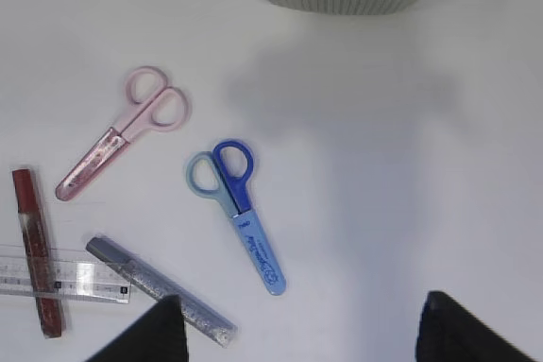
How much further along its pointing direction must the tool tip go to reach the level of the blue scissors located at (241, 213)? Report lengths in centimetres. Digits only.
22
Work out how far left or right the blue scissors located at (241, 213) is from the claw. Report lengths in centimetres.
4 left
